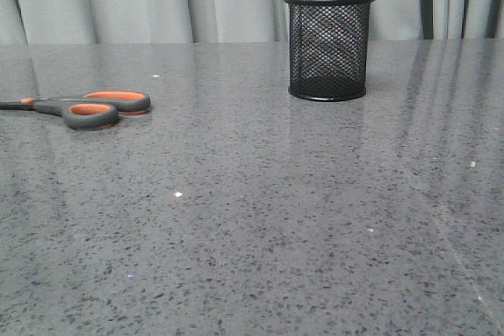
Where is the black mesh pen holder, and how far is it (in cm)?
(329, 47), 40.4 cm
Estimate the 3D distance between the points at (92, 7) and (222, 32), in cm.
22.0
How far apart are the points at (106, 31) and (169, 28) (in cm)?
12.8
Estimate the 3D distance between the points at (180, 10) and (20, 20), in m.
0.255
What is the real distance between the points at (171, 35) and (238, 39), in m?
0.107
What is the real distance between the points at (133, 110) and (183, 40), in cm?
34.5
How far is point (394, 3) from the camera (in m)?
0.722
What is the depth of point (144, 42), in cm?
73.9
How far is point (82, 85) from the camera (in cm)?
73.3
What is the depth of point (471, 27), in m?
0.726
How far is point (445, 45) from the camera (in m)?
0.721
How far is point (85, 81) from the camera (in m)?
0.726
